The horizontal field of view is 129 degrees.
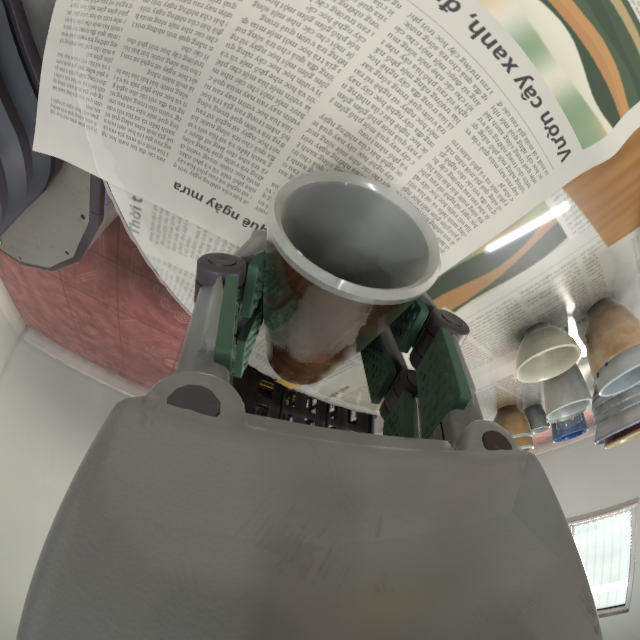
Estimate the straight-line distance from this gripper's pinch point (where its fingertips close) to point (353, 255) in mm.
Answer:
31

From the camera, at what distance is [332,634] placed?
15 mm

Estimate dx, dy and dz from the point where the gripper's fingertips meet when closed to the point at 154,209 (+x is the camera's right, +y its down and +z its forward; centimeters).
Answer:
(-10.5, -6.4, 1.8)

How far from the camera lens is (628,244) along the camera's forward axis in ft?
0.36

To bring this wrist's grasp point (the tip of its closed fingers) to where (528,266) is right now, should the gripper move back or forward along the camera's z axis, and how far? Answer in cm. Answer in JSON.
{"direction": "forward", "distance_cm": 2.1}

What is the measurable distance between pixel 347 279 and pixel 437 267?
0.07m

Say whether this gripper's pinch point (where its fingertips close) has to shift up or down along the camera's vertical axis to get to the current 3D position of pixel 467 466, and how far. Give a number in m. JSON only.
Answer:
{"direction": "down", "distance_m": 0.028}

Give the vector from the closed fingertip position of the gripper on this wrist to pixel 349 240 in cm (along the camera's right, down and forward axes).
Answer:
(1.2, -3.3, 0.1)

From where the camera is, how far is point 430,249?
0.307 ft

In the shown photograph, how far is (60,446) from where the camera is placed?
1.12m

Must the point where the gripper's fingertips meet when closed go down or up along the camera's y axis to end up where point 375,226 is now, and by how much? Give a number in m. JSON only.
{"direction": "up", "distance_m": 0.036}

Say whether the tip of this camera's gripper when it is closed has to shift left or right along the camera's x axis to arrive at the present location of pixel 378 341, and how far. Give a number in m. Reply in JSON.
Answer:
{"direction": "right", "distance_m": 0.026}

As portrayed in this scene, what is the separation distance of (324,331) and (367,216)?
0.186 ft

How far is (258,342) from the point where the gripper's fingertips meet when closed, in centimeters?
14.5

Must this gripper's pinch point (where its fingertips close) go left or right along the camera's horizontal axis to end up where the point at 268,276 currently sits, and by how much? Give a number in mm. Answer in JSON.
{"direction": "left", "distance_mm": 20}

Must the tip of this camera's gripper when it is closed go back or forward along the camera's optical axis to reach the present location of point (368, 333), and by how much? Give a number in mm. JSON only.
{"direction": "back", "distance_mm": 31}

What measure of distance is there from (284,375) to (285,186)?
103 mm

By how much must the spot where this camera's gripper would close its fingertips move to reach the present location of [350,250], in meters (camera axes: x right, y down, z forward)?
(0.013, -0.029, 0.005)

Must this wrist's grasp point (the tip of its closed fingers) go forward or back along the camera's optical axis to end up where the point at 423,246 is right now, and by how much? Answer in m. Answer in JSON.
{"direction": "back", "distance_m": 0.029}

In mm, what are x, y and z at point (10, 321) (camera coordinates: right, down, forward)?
(-1970, 10, 1023)
